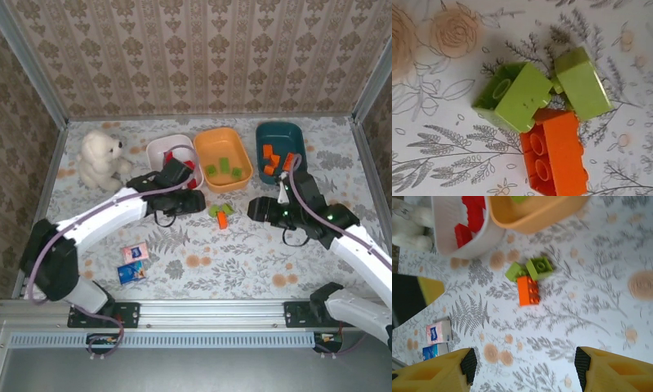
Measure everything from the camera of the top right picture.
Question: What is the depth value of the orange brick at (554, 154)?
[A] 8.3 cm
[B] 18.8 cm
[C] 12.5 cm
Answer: B

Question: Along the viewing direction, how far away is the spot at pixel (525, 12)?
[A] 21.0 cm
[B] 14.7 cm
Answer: A

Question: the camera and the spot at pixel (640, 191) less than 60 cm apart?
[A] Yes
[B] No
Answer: A

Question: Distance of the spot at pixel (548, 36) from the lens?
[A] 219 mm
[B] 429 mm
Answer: A

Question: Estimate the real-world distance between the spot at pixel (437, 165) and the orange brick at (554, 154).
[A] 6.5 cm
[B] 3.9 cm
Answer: A

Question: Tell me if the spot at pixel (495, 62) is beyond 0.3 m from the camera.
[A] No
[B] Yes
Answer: A

